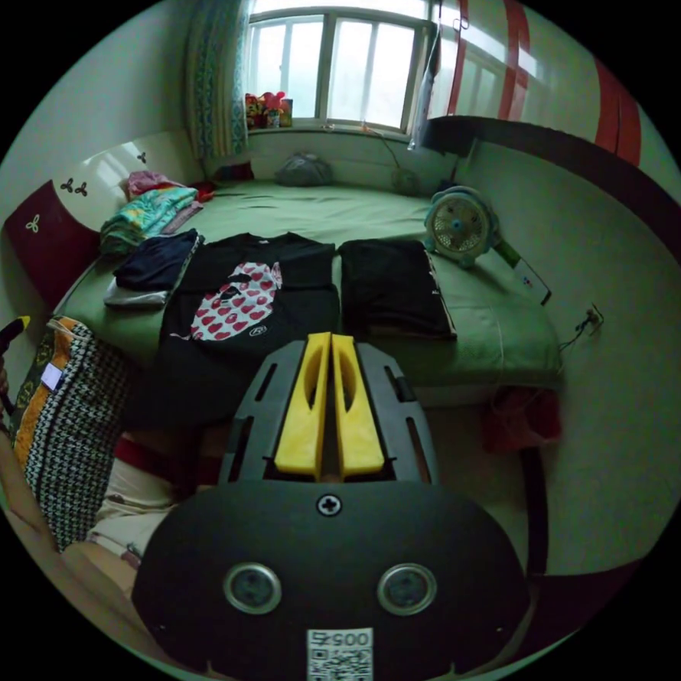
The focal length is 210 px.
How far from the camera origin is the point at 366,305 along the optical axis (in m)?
0.491

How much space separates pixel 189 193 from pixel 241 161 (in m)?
0.816

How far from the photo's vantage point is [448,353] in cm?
52.8

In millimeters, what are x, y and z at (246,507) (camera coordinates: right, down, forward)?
(-24, 43, 41)

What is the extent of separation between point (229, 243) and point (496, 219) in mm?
1043

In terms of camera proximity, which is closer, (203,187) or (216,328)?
(216,328)

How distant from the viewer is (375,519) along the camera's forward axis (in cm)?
4.1

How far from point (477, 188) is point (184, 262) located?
74.78 inches

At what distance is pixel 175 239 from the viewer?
2.104 ft

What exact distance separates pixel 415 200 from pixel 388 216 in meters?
0.538

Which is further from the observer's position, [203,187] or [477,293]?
[203,187]

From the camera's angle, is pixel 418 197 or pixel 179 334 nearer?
pixel 179 334

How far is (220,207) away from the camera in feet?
3.445

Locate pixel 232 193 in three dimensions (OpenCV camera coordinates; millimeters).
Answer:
(-770, -1058, 1216)

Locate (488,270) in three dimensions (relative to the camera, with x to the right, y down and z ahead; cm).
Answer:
(65.4, -31.1, 78.5)

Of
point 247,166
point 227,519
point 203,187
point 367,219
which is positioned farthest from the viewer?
point 247,166

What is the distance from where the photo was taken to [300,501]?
0.146ft

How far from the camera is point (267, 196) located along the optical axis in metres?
1.179

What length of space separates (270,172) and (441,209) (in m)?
1.517

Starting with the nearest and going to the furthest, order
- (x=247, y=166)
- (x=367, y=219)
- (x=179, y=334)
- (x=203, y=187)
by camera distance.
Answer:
1. (x=179, y=334)
2. (x=367, y=219)
3. (x=203, y=187)
4. (x=247, y=166)

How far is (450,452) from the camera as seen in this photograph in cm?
82.3

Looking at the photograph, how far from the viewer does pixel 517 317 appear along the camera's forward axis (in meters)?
0.616

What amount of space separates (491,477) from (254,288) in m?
1.276
